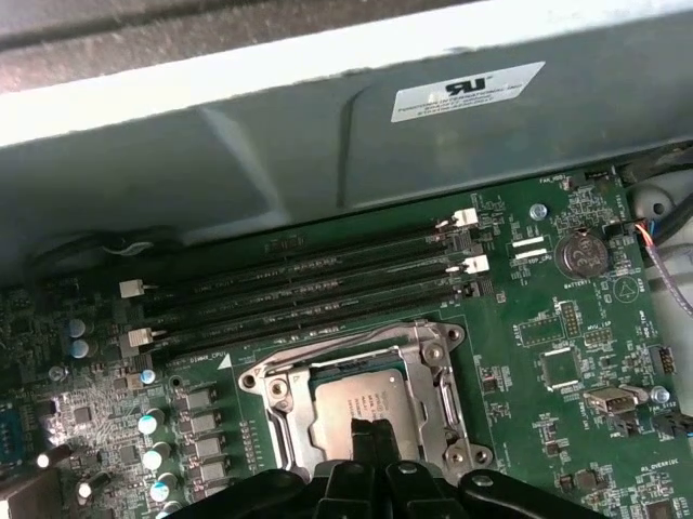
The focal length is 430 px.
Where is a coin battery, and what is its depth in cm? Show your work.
Pixel: (576, 256)
Edges: (557, 255), (607, 255)
Apparent span = 607 − 557 = 50 px
Actual span ≈ 2.3 cm
Distance from the camera = focal length × actual span ÷ apparent span = 430 × 2.3 ÷ 50 = 19.8 cm
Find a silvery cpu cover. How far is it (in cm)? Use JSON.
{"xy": [435, 376], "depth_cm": 19.0}
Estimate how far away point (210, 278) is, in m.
0.190
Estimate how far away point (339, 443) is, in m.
0.183
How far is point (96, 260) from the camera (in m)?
0.183
